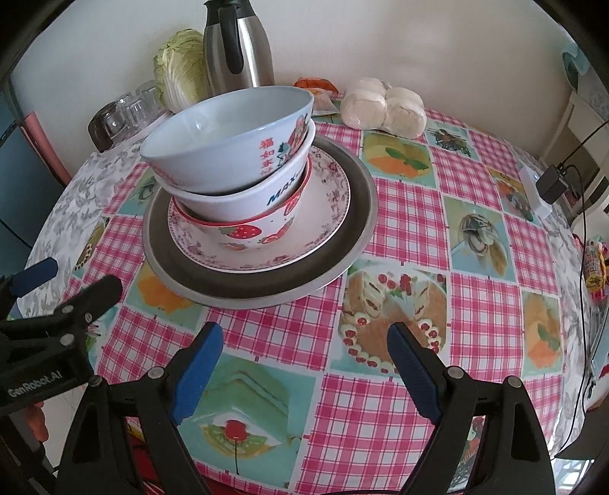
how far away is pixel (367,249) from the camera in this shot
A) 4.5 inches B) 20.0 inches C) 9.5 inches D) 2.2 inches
C
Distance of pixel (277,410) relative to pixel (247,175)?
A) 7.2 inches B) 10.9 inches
A
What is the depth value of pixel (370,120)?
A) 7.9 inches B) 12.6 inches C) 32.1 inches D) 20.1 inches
B
